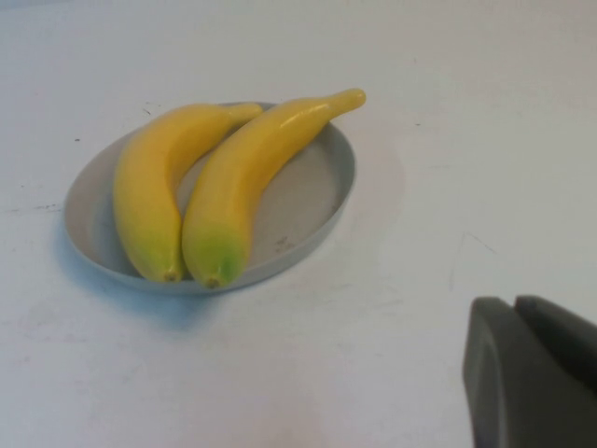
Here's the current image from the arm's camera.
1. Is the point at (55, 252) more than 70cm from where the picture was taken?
No.
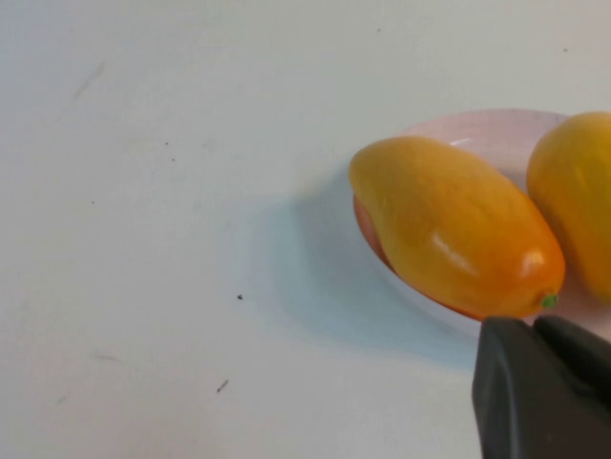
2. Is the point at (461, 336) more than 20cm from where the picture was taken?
Yes.
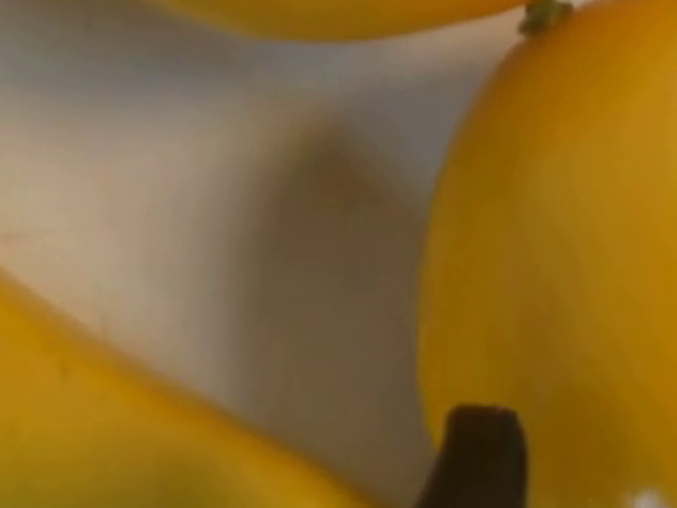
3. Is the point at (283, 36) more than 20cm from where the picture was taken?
No.
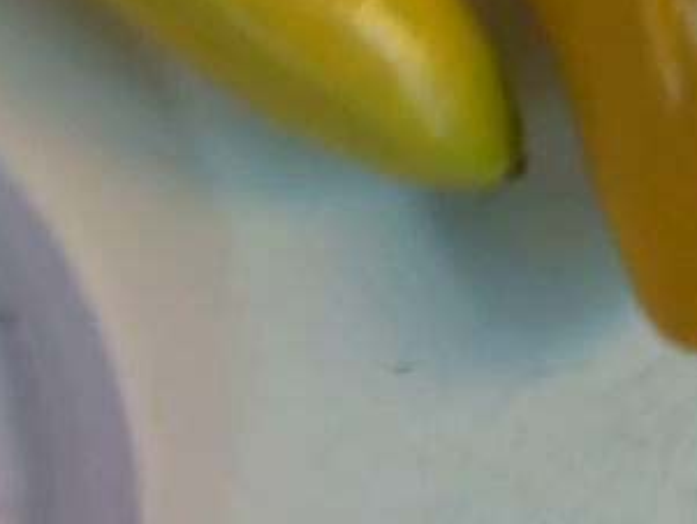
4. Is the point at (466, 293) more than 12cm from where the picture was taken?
Yes.
